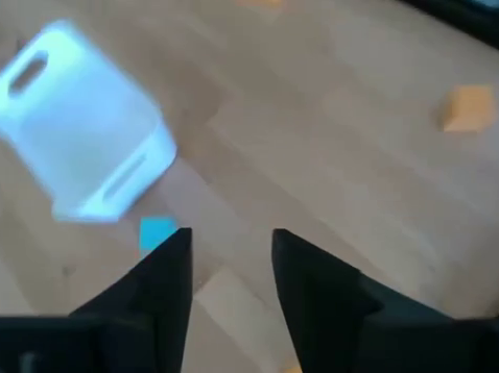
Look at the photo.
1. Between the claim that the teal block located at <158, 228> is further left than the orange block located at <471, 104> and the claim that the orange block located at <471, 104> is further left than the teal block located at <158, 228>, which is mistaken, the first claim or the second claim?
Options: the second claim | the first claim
the second claim
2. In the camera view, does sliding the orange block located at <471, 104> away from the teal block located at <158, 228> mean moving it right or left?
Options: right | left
right
